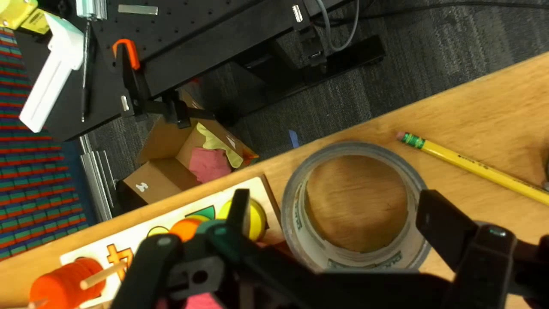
Query: Does the camera see the spot at pixel column 29, row 33 from a shorter distance than the pencil located at column 480, row 169? (Y/N)
Result: N
Query: How far is the spot at pixel column 325, row 89 from me, looking through this camera? [millimeters] No need to be exact.
Result: 1087
Query: Estimate the extra distance from the camera to the spot at pixel column 297, row 107 compared with the spot at pixel column 324, row 269. [millimeters] No need to be exact.
Result: 919
Query: Camera distance of the spot at pixel column 315, row 231? [millimeters] No need to be exact.
Result: 240
Query: Need depth of the spot at pixel column 124, row 199 from the camera. [millimeters] No need to be exact.
Result: 1278
Query: So how far away from us is the spot at pixel column 286, row 207 in this picture? [millimeters] No need to be exact.
Result: 198
